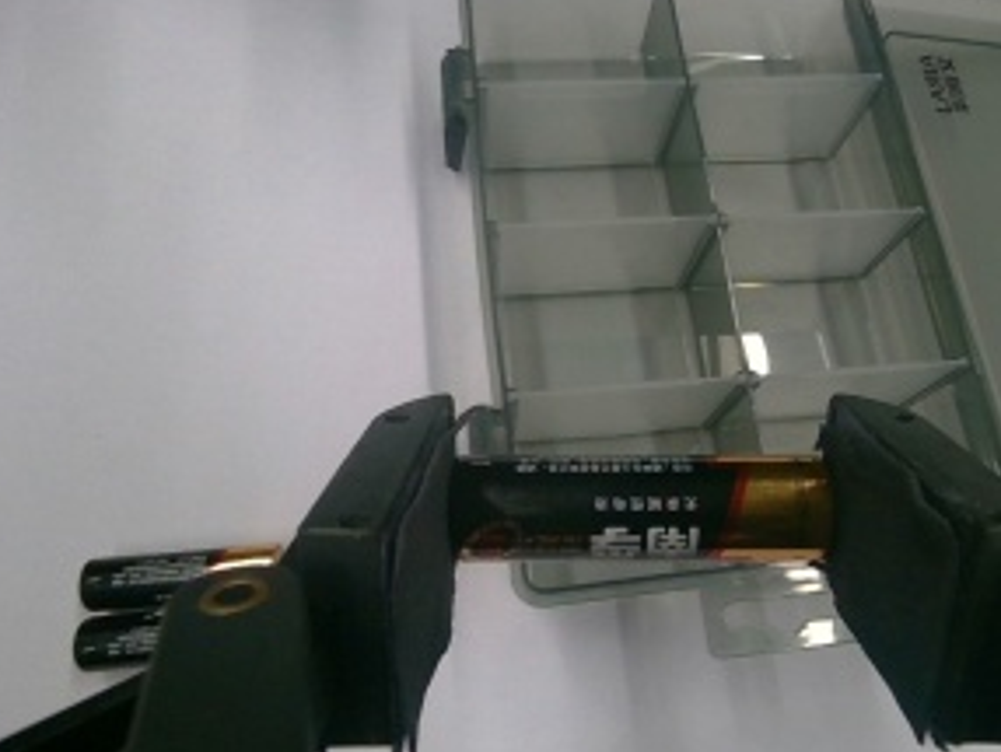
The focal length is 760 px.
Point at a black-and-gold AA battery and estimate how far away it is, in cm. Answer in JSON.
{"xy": [729, 508], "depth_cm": 8.4}
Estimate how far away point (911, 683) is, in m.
0.07
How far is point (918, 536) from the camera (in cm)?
7.0
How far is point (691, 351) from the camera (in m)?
0.24
